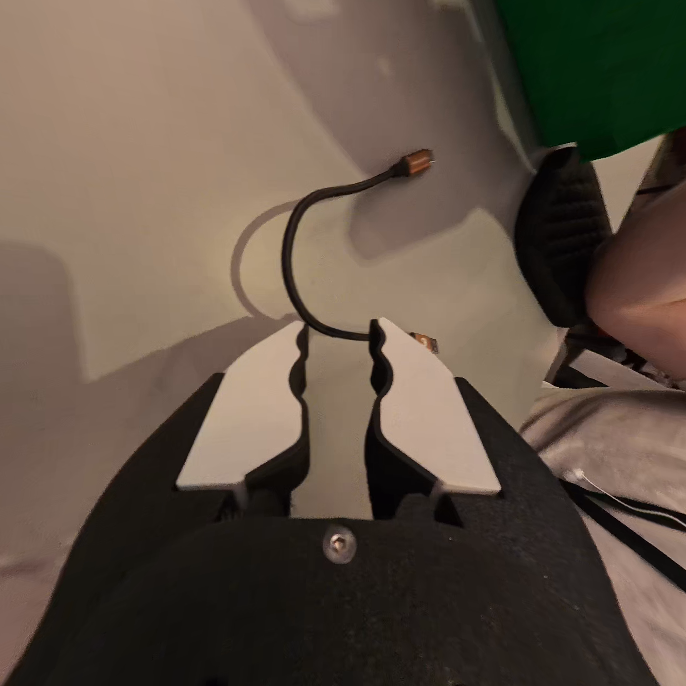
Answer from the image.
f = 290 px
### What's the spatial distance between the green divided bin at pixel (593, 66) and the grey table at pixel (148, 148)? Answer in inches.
The green divided bin at pixel (593, 66) and the grey table at pixel (148, 148) are 11.3 in apart.

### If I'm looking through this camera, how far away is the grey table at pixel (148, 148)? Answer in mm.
Along the camera's viewing axis, the grey table at pixel (148, 148) is 123 mm out.

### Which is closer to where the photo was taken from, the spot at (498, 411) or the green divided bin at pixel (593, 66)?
When the spot at (498, 411) and the green divided bin at pixel (593, 66) are compared by distance to the camera, the closer is the green divided bin at pixel (593, 66).

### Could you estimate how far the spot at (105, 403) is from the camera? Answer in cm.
From the lens, the spot at (105, 403) is about 13.2 cm away.

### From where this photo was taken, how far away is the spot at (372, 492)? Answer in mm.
The spot at (372, 492) sits 232 mm from the camera.

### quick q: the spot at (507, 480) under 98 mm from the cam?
yes

